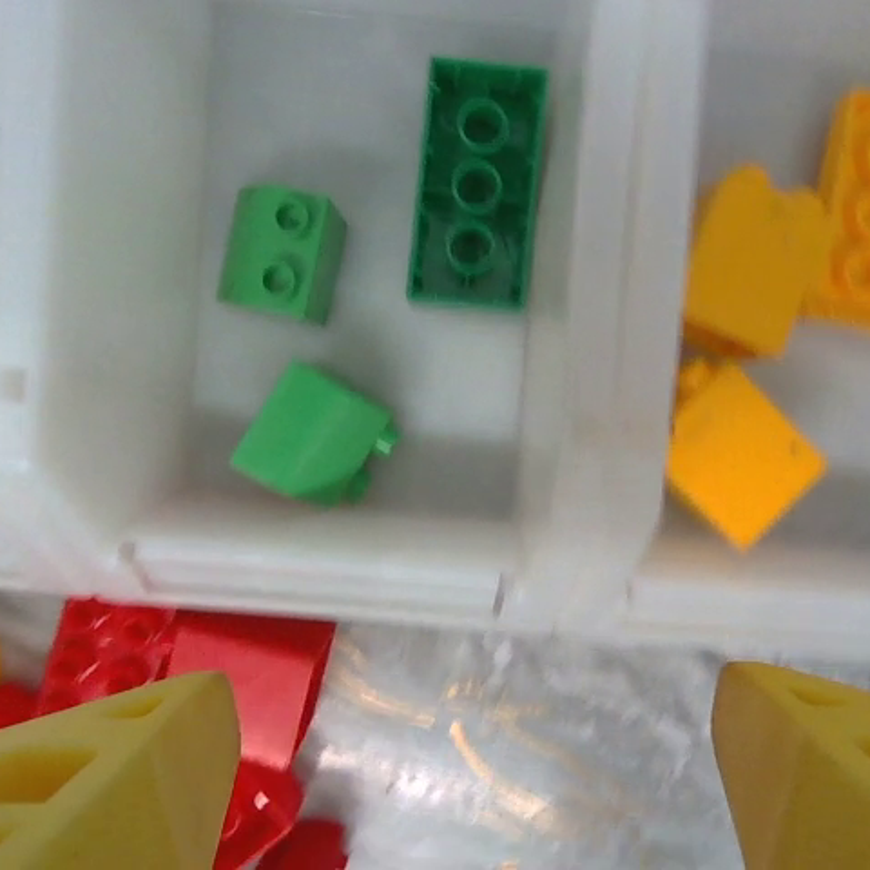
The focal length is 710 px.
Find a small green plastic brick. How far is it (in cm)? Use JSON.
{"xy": [287, 243], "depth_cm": 18.2}
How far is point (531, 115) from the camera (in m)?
0.185
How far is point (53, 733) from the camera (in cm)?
7.3
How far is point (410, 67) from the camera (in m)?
0.205
